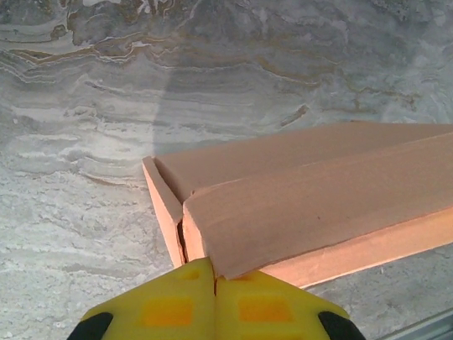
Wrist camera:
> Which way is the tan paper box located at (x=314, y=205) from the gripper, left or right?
To bring the tool in line with the tan paper box located at (x=314, y=205), nudge it right.
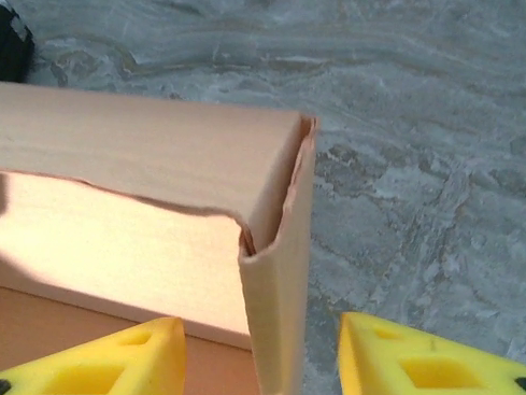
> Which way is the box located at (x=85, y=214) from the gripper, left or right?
To bring the tool in line with the box located at (x=85, y=214), nudge it left.
